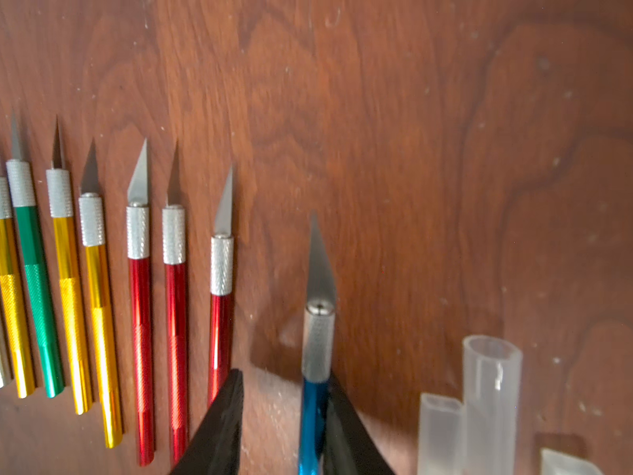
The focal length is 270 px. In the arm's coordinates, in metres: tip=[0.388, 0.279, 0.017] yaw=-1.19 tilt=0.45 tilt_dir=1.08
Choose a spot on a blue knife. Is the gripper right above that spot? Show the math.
Blue knife: pixel (316, 349)
Going straight down, the gripper lands at: (289, 371)
Gap right in the picture ≈ 0.011 m
Gap up in the picture ≈ 0.013 m
Picture right, in the arm's axes = (cos(yaw), sin(yaw)) = (cos(-1.19), sin(-1.19)) = (0.372, -0.928)
Picture up, in the arm's axes = (-sin(yaw), cos(yaw)) = (0.928, 0.372)
Move = gap right × picture right + gap up × picture up = 0.011 × (0.372, -0.928) + 0.013 × (0.928, 0.372) = (0.016, -0.005) m
Goal = tip + move = (0.388, 0.279) + (0.016, -0.005) = (0.404, 0.274) m
Length of the move = √(0.016² + (-0.005)²) = 0.017 m
Lined up (within 0.02 m)? 0.017 < 0.02, so yes
